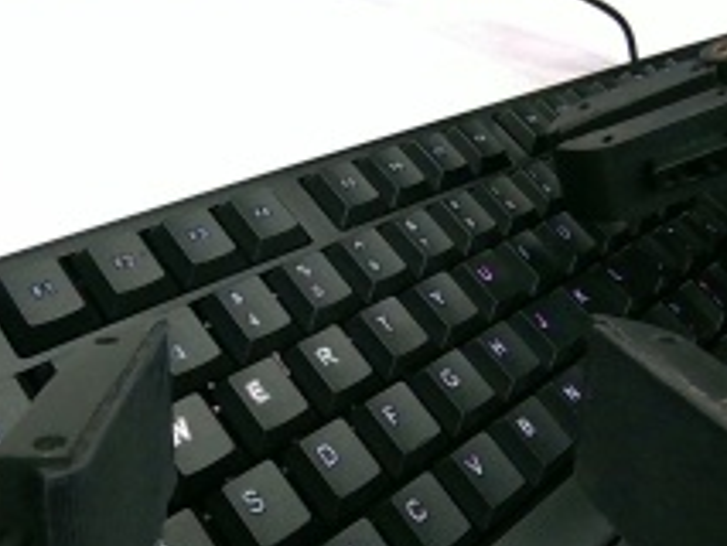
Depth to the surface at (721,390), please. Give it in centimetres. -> about 8.1 cm
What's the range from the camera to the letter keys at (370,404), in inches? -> about 6.2 in
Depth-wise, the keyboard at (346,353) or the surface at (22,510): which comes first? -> the surface at (22,510)
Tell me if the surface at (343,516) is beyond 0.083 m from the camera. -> yes
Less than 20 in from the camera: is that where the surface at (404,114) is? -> yes
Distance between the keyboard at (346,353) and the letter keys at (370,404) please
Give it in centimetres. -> about 1.3 cm
